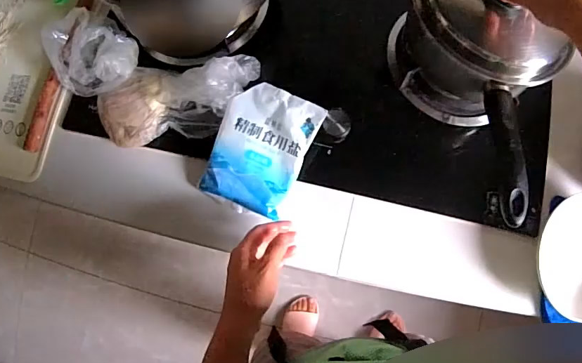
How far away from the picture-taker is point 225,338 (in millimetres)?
400

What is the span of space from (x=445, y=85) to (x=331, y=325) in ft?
3.133

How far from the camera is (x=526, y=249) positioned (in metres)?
0.535

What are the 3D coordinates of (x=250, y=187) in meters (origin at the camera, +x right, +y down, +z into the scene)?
(-0.050, 0.008, 0.532)

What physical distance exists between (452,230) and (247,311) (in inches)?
11.80

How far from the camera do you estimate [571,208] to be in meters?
0.497

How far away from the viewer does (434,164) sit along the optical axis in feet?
2.399

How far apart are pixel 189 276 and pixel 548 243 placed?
105.0 cm

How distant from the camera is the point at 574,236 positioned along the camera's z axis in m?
0.497

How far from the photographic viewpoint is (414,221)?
0.559 meters

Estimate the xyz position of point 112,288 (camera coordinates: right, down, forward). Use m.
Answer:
(-0.598, 0.337, 1.316)

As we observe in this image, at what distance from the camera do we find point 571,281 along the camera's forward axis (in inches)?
19.46

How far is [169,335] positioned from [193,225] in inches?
34.67

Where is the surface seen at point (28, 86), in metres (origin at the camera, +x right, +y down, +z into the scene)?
(-0.447, -0.164, 0.621)

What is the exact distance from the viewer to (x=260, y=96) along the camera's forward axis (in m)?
0.528

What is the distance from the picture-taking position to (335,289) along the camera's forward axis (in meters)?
1.283
